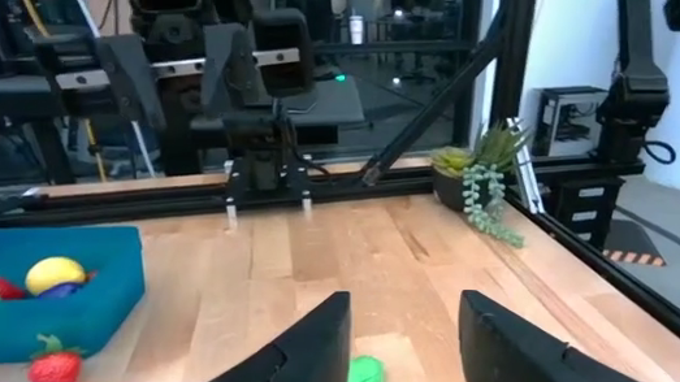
### To line the hand up with the strawberry at (57, 363), how far left or right, and how far up or down? Use inches.
9.4 left, then 5.3 down

